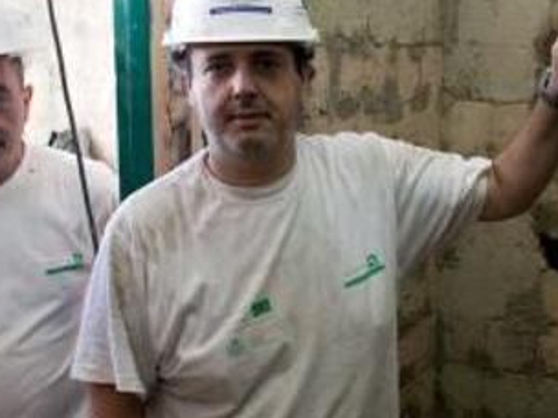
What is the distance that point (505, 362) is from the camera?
334 cm

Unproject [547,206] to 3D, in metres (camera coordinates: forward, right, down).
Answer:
(3.19, 0.85, -0.01)

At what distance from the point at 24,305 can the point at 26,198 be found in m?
0.20

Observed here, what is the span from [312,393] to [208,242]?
275 millimetres

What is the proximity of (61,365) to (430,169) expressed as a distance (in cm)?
82

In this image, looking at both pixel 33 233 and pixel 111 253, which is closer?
pixel 111 253

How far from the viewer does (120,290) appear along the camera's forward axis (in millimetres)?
1566

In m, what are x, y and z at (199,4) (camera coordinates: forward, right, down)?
(1.59, -0.11, -0.30)

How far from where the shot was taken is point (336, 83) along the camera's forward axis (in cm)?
269

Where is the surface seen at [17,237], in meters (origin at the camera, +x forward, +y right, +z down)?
(2.03, -0.48, 0.06)

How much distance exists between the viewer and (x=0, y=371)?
199 centimetres

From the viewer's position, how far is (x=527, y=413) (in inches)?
131

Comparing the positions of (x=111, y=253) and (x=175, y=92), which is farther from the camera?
(x=175, y=92)

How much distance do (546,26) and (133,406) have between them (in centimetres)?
201

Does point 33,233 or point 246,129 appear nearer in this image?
point 246,129

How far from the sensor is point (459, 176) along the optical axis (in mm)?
1647

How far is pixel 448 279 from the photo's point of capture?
3413mm

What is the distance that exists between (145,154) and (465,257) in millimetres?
1601

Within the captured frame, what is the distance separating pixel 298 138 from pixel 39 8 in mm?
2303

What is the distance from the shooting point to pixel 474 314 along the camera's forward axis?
11.1 feet

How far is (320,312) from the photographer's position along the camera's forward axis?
1.55 metres
